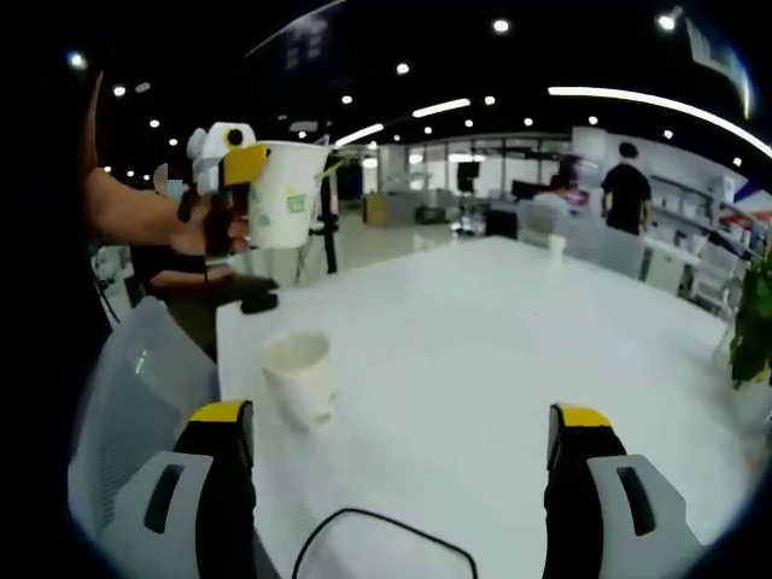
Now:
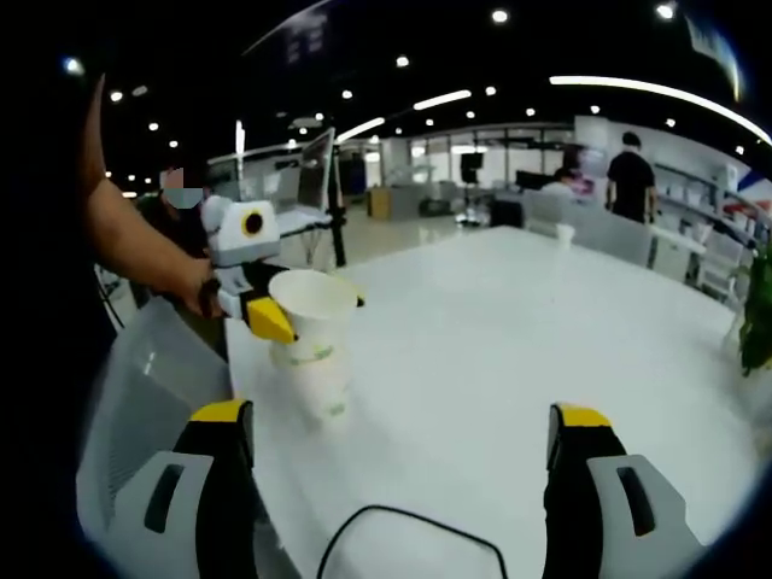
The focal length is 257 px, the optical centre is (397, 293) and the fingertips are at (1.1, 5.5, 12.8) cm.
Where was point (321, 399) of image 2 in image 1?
[308, 407]
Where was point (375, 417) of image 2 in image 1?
[366, 423]
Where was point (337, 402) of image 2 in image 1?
[323, 410]
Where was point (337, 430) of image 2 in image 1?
[324, 437]
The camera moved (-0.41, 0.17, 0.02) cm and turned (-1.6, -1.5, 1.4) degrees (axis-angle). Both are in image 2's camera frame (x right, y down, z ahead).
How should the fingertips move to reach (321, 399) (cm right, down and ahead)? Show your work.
Match in image 1: (308, 407)
Lens distortion: too large to triangulate
Estimated depth ≈ 22.5 cm
Right of the camera ≈ -7.4 cm
Down from the camera ≈ 10.2 cm
From the fingertips = (right, down, depth) - fingertips = (-7.4, 10.2, 22.5) - (1.1, 5.5, 12.8) = (-8.5, 4.7, 9.7) cm
If I closed now, would that point be between the fingertips? no
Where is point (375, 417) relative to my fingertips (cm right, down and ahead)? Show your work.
Match in image 1: (366, 423)
Lens distortion: small
Without the rotation = (366, 423) rotated by (1.6, 1.5, -1.4) degrees = (376, 414)
Shift in y = 414 - 417 = -3 px, too small to triangulate
Estimated depth ≈ 27.2 cm
Right of the camera ≈ -2.5 cm
Down from the camera ≈ 14.4 cm
From the fingertips = (right, down, depth) - fingertips = (-2.5, 14.4, 27.2) - (1.1, 5.5, 12.8) = (-3.6, 8.9, 14.4) cm
If I closed now, would that point be between the fingertips? no
